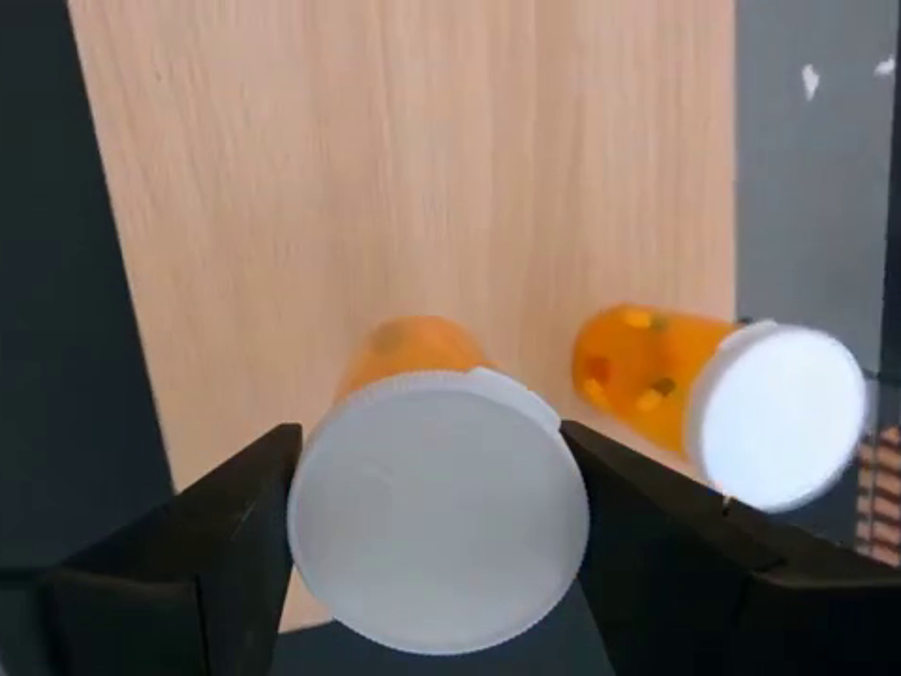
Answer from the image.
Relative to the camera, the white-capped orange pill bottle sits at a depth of 0.087 m.
